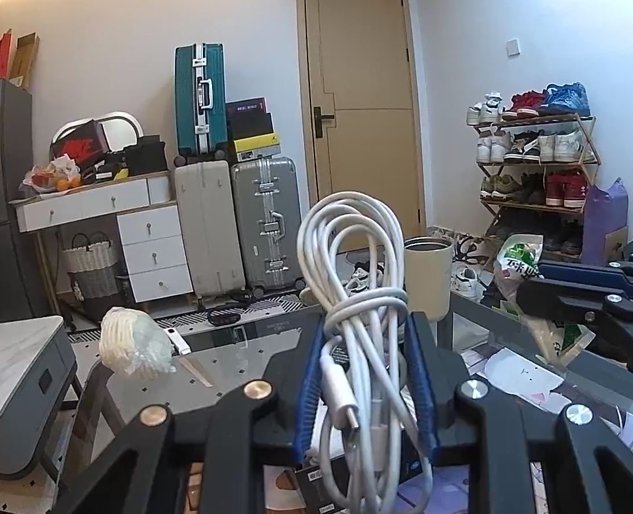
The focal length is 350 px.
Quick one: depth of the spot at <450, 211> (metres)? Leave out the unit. 2.5
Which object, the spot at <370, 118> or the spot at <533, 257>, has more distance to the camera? spot at <370, 118>
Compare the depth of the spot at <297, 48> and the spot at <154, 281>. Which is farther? spot at <297, 48>
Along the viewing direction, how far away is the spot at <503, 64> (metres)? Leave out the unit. 1.6
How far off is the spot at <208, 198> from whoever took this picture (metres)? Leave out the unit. 1.7
